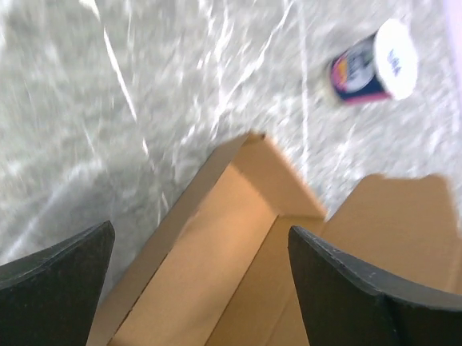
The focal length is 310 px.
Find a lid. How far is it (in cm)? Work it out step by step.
Pixel: (396, 59)
Edge pixels: (389, 19), (403, 98)
Span in pixels = √((403 - 389)² + (98 - 19)²) = 80 px
Real span ≈ 7.5 cm
Depth = focal length · real span / span in pixels = 310 · 7.5 / 80 = 29.1 cm
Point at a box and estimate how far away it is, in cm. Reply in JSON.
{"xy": [202, 311], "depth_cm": 24.5}
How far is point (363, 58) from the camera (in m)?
0.29
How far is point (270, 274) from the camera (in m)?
0.25
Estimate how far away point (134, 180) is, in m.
0.22
